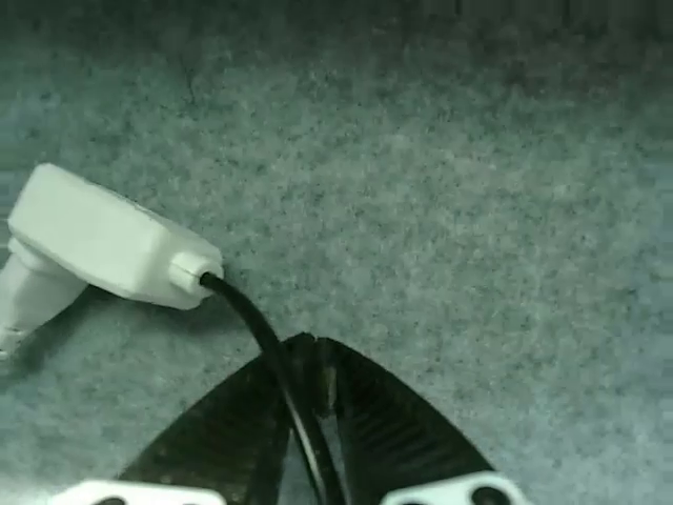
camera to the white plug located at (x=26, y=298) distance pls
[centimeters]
Depth: 14.6 centimeters.
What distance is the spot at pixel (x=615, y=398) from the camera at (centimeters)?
Maybe 15.4 centimeters.
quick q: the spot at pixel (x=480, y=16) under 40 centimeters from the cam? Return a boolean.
true
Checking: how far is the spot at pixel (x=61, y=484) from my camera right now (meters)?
Estimated at 0.153 meters.
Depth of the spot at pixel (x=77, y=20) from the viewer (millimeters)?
174 millimeters.
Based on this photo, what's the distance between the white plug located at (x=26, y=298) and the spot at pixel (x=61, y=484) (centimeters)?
It comes to 6.1 centimeters.
